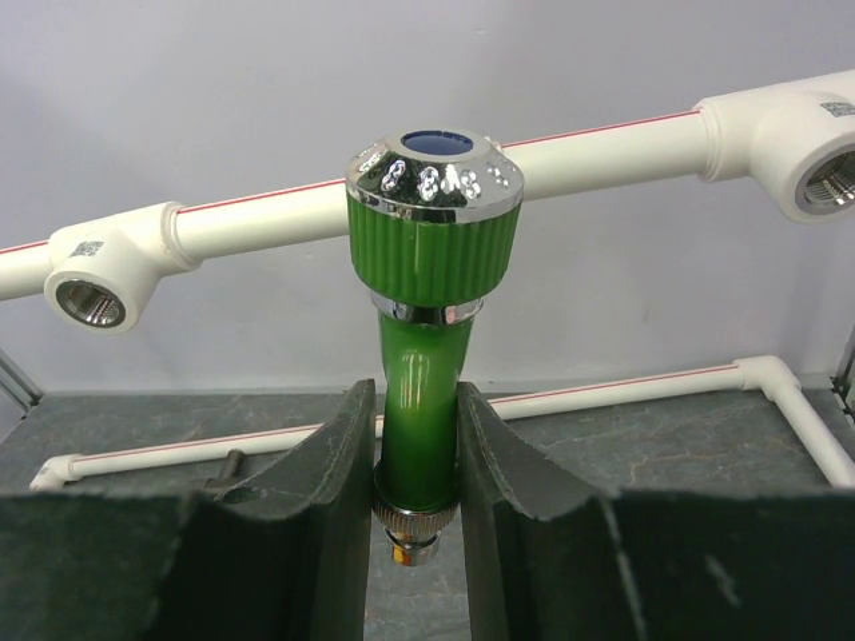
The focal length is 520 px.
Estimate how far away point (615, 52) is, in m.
0.42
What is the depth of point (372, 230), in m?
0.10
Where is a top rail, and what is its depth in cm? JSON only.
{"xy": [269, 212], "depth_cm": 22.7}
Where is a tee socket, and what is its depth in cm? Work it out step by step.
Position in the image: (91, 301)
Edge pixels: (106, 218), (134, 324)
Span in the image = sqrt((134 - 106)**2 + (324 - 218)**2) = 110 px
Actual span ~ 5.1 cm
Distance from the camera = focal length * actual span / span in the image = 520 * 5.1 / 110 = 24.1 cm
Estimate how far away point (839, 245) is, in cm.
48.5
